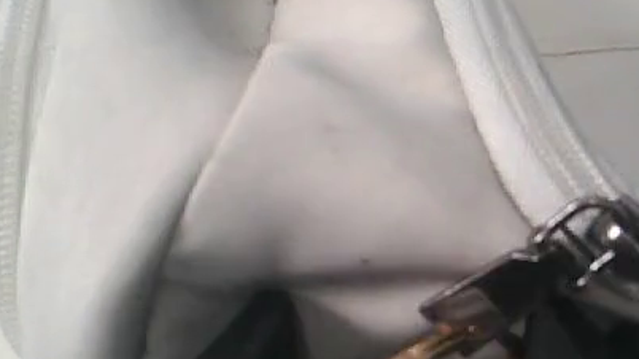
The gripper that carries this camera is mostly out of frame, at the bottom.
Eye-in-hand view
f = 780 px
move needed by the fingertips to reach the bag at pixel (183, 134), gripper frame
Use centimeters.
3.5 to the left, 2.9 up, 1.5 forward

